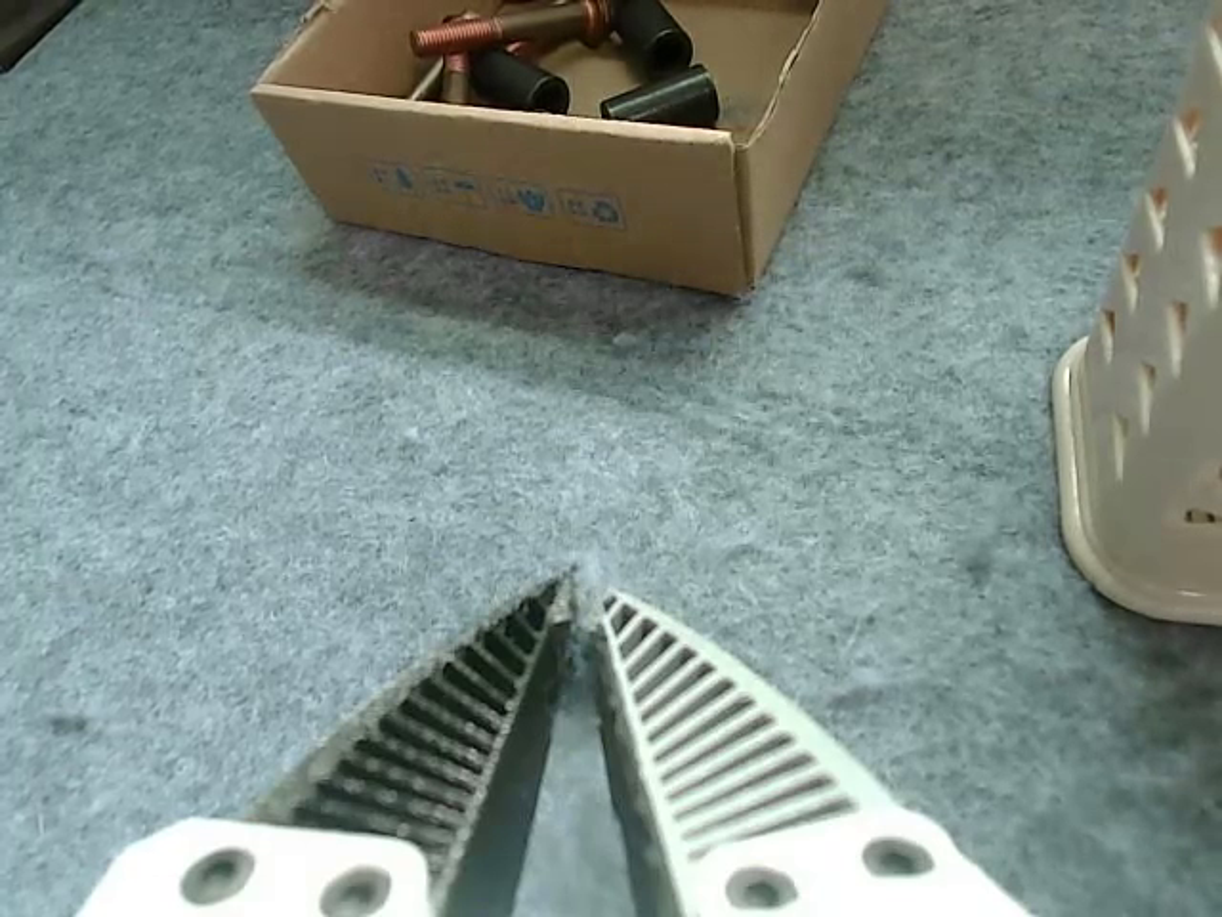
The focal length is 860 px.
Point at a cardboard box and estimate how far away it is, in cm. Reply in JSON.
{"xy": [554, 182], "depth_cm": 22.7}
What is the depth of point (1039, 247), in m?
0.227
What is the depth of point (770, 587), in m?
0.190
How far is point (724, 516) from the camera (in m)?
0.202
